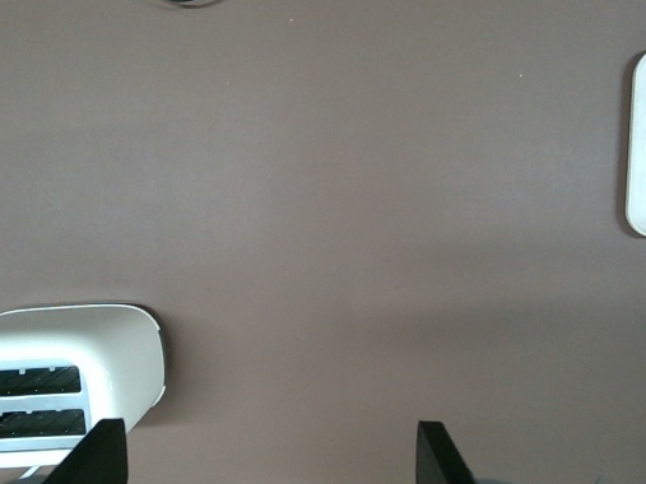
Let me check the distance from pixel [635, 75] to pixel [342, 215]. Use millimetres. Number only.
377
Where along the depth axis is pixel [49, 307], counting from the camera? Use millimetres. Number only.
601
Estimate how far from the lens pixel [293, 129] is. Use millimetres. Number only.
598
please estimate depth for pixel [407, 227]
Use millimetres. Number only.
605
